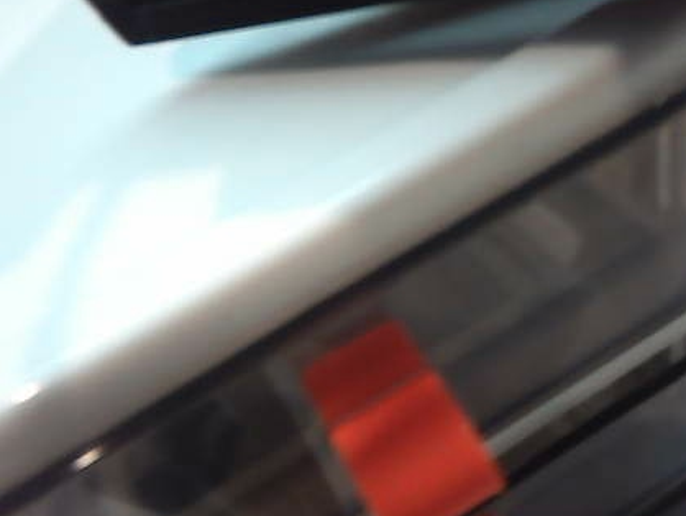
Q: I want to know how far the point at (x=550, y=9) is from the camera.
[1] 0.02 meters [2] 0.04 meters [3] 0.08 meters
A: 3
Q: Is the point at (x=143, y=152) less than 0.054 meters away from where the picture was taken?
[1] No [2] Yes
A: 1
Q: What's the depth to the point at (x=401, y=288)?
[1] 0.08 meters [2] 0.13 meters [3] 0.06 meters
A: 1
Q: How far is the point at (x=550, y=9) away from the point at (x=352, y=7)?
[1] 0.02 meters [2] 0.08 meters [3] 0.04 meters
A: 1
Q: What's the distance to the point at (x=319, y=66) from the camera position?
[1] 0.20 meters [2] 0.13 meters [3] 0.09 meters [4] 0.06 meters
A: 3
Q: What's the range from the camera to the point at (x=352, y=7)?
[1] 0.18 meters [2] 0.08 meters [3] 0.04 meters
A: 2
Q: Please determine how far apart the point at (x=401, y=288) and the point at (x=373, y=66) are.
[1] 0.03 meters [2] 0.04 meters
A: 1
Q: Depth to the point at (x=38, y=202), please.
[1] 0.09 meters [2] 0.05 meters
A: 1
